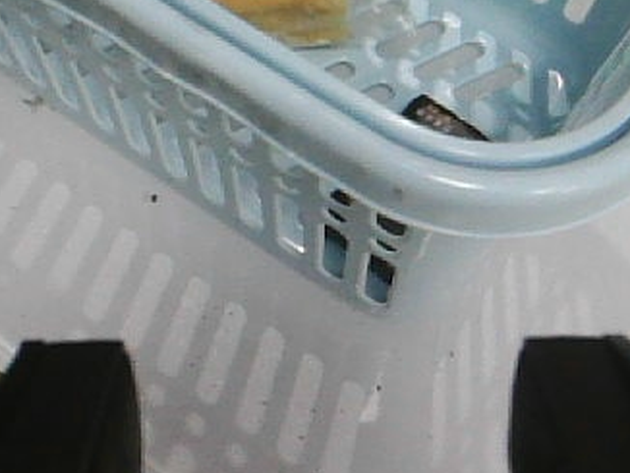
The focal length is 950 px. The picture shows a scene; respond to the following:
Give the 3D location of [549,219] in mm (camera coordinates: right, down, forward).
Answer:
(55, -4, 225)

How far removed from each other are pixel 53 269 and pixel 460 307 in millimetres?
171

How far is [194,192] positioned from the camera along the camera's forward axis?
39.4cm

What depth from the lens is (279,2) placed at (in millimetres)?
408

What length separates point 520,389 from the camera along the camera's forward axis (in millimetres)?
111

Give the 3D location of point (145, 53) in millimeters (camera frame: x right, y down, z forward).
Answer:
(-43, -47, 239)

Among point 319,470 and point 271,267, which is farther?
point 271,267

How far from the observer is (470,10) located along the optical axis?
456 millimetres

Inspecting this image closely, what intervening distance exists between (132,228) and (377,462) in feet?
0.459

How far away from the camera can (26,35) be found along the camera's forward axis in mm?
354

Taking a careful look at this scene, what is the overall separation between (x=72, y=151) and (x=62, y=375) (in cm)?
33.2

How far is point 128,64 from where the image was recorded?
12.35 inches

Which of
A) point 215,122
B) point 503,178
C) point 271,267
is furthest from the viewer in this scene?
point 271,267

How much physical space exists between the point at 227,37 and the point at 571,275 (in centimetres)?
23.3

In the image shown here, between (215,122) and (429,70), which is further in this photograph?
(429,70)

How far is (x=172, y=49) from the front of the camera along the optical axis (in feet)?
0.757

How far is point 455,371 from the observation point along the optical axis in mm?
392

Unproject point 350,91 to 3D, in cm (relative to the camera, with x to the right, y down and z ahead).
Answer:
(0.8, -3.4, 22.3)

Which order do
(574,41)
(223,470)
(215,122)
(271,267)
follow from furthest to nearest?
(574,41) → (271,267) → (223,470) → (215,122)

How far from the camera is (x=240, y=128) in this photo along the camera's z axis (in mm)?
314

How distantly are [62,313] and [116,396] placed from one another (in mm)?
300

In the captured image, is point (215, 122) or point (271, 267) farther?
point (271, 267)
